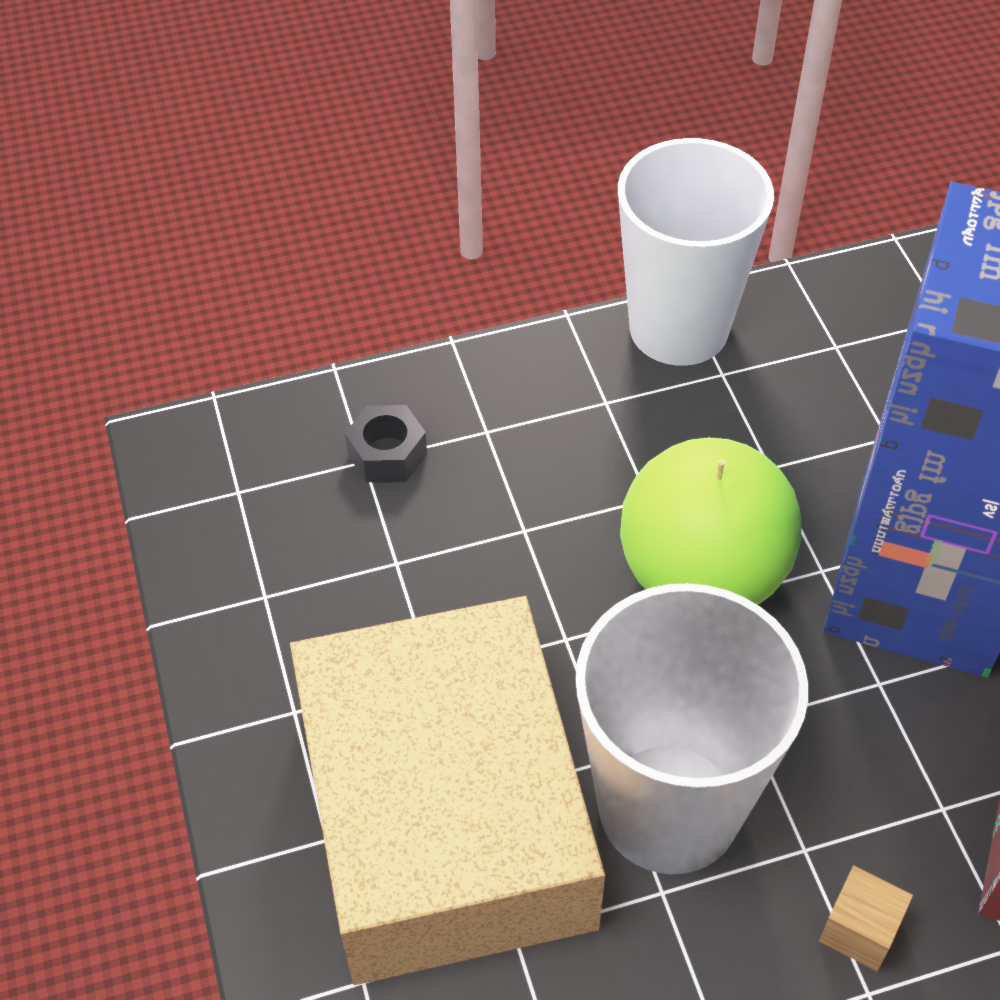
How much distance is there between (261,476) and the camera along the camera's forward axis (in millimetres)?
732

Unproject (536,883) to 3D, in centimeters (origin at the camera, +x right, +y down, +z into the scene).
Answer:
(1.3, 13.5, 55.8)

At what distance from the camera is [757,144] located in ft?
6.795

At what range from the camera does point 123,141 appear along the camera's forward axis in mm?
2087

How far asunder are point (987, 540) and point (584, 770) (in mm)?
183

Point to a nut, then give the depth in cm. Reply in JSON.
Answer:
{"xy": [386, 427], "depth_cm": 73.8}

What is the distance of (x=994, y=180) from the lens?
6.650ft

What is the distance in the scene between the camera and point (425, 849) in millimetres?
566

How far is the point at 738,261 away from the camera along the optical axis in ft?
2.323

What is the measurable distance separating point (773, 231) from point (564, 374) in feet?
3.981

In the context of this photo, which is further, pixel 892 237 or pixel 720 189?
pixel 892 237

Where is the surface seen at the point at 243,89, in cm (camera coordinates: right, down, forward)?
(-34.7, -55.6, 214.6)

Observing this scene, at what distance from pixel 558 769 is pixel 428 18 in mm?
1826

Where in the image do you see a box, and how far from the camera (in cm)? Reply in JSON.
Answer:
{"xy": [445, 790], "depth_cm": 57.9}

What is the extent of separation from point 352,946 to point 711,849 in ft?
0.457

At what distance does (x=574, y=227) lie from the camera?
198.4 cm

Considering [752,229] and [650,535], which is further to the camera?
[752,229]

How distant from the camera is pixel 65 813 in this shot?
59.99 inches

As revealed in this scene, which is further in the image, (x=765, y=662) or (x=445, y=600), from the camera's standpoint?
(x=445, y=600)
